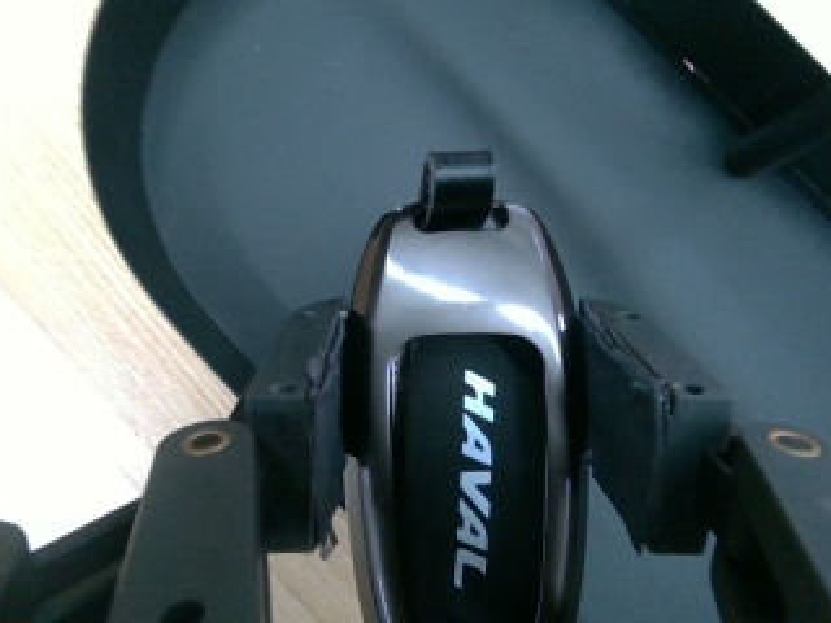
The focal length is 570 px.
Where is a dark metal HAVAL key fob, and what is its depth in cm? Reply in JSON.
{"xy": [466, 473], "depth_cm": 8.1}
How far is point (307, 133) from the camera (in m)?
0.16
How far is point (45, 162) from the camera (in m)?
0.16
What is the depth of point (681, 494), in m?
0.07
